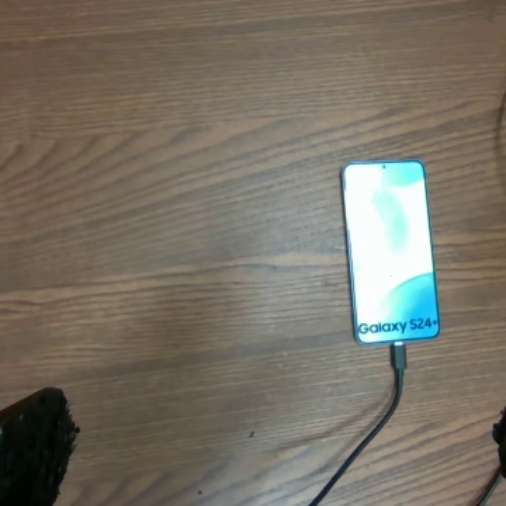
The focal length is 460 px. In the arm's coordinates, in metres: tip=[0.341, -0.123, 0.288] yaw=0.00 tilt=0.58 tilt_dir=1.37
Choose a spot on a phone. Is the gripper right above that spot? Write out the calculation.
Phone: pixel (385, 189)
Where the gripper would land: (248, 331)
Gap right in the picture ~ 0.117 m
Gap up in the picture ~ 0.124 m
Picture right, in the arm's axes = (cos(yaw), sin(yaw)) = (cos(0.00), sin(0.00)) = (1.000, 0.000)
Picture up, in the arm's axes = (-sin(yaw), cos(yaw)) = (0.000, 1.000)
Move = gap right * picture right + gap up * picture up = 0.117 * (1.000, 0.000) + 0.124 * (0.000, 1.000) = (0.117, 0.124) m
Goal = tip + move = (0.341, -0.123) + (0.117, 0.124) = (0.458, 0.001) m
Distance to move = sqrt(0.117**2 + 0.124**2) = 0.170 m
Lined up (within 0.02 m)? 0.170 >= 0.02, so no
